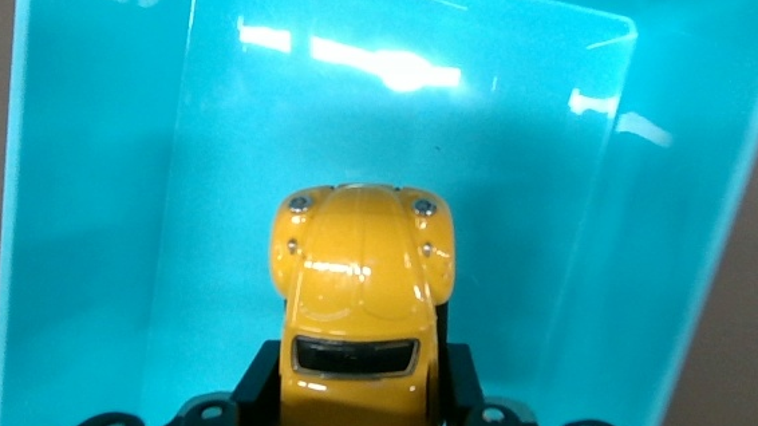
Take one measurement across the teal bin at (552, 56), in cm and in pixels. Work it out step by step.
Actual span ≈ 25.7 cm
Edges: (7, 172), (749, 172)
Span in the image = 749 - 7 = 742 px
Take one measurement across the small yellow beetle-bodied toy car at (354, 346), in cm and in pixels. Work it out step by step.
Actual span ≈ 3.9 cm
Edges: (281, 346), (438, 346)
Span in the image = 438 - 281 = 157 px
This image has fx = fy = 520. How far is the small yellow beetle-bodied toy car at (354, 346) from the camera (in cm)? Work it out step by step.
Distance = focal length · actual span / span in the image = 520 · 3.9 / 157 = 12.9 cm
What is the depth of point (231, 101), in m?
0.27
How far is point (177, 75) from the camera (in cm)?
26.9
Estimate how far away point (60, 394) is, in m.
0.23
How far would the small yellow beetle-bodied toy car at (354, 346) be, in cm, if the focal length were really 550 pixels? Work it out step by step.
Distance = focal length · actual span / span in the image = 550 · 3.9 / 157 = 13.7 cm
